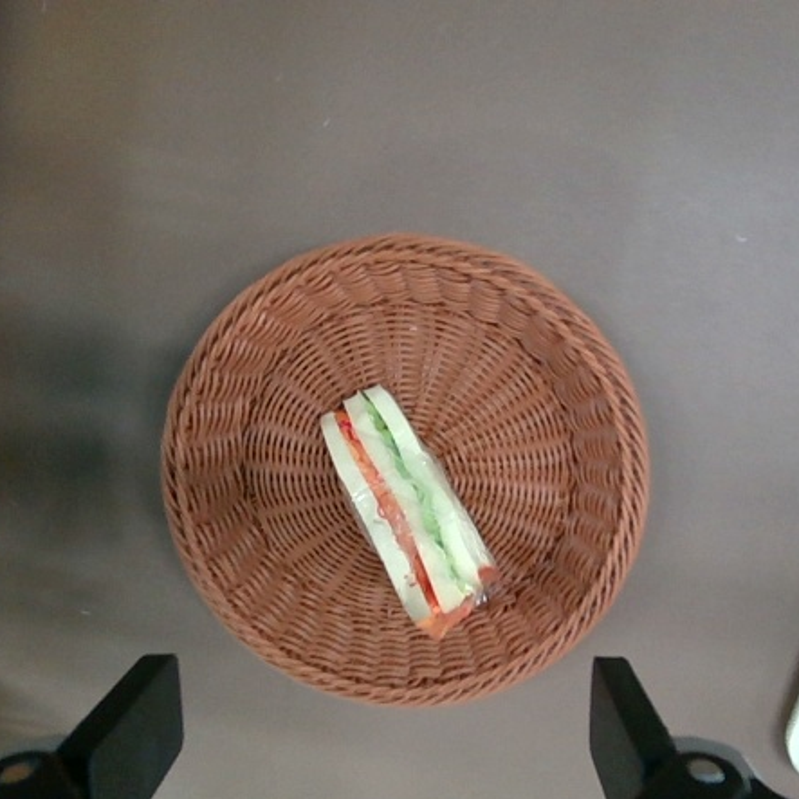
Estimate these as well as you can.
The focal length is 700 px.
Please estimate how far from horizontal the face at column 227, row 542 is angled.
61 deg
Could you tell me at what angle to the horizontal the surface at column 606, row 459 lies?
63 deg
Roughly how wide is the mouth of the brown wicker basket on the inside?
273 millimetres
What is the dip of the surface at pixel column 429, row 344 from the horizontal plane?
3 deg
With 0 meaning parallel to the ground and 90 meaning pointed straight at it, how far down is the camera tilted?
80 deg
